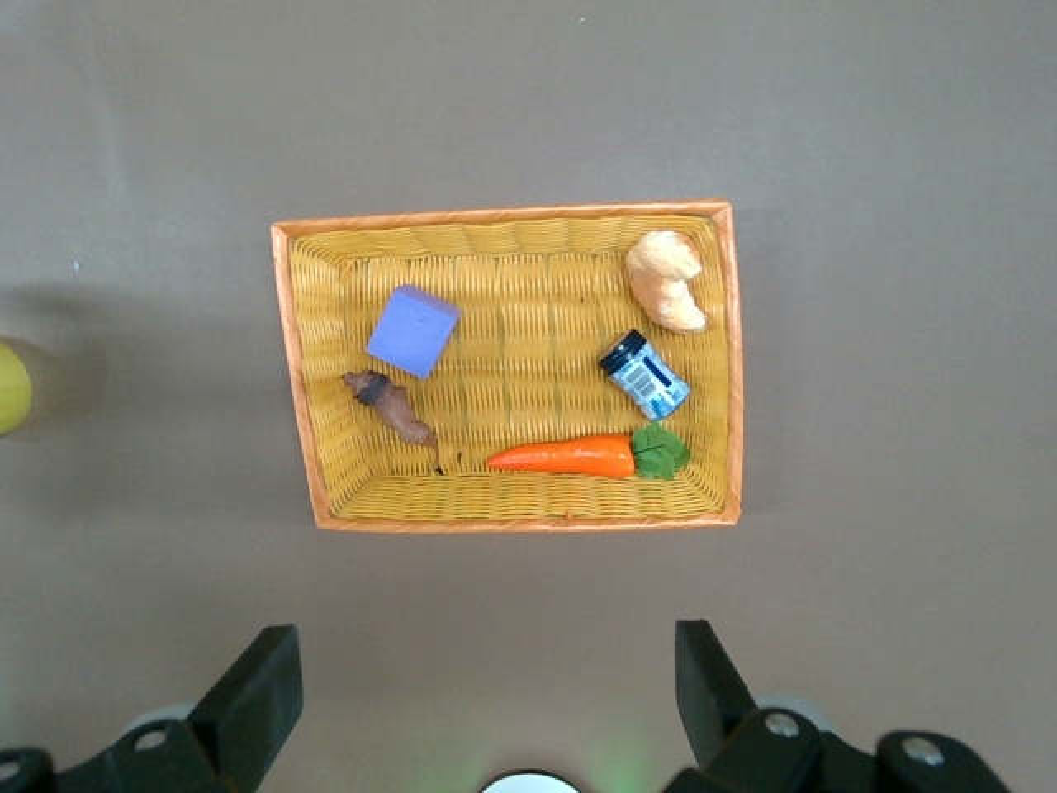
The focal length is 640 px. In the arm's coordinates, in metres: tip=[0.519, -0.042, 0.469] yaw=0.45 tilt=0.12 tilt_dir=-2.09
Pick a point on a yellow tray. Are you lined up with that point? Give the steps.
Yellow tray: pixel (504, 215)
Spot straight below the gripper: (562, 374)
Gap right in the picture ≈ -0.044 m
Gap up in the picture ≈ 0.143 m
Picture right, in the arm's axes = (cos(yaw), sin(yaw)) = (cos(0.45), sin(0.45)) = (0.900, 0.435)
Picture up, in the arm's axes = (-sin(yaw), cos(yaw)) = (-0.435, 0.900)
Move = gap right * picture right + gap up * picture up = -0.044 * (0.900, 0.435) + 0.143 * (-0.435, 0.900) = (-0.102, 0.110) m
New position = tip + move = (0.519, -0.042) + (-0.102, 0.110) = (0.417, 0.068) m
Distance to move = sqrt((-0.102)^2 + 0.110^2) = 0.150 m
Lined up (within 0.02 m)? 0.150 >= 0.02, so no
